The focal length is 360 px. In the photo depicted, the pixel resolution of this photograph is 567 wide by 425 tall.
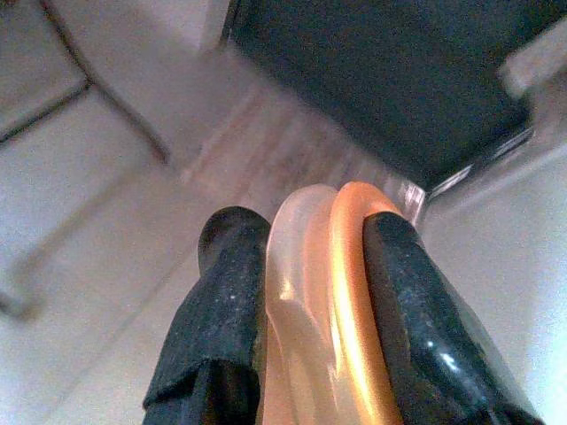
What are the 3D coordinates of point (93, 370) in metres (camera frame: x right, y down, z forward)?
(-0.349, 0.276, 0.633)

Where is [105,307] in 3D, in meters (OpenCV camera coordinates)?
(-0.353, 0.178, 0.685)

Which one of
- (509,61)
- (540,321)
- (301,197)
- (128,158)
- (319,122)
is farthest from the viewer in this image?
(319,122)

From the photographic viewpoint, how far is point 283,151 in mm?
988

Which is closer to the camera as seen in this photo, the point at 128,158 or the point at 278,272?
the point at 278,272

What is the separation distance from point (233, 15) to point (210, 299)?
1.011 metres

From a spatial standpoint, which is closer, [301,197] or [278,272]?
[278,272]

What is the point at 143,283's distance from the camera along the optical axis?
731mm

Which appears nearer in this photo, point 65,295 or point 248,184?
point 65,295

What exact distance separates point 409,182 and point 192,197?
614mm

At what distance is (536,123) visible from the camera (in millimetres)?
718

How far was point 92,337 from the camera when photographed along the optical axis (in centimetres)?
65.4

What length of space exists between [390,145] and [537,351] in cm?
63.6

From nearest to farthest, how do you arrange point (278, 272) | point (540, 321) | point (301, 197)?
point (278, 272) < point (301, 197) < point (540, 321)

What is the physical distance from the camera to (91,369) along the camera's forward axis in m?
0.633

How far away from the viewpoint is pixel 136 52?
0.931 meters

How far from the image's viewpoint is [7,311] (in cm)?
62.4

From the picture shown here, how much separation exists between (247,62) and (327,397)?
1.068m

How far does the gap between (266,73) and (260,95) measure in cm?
6.0

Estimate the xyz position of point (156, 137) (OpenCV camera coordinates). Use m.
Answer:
(-0.324, -0.184, 0.866)

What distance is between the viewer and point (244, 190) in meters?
0.899

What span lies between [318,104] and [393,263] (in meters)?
0.988

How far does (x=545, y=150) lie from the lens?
0.729 meters
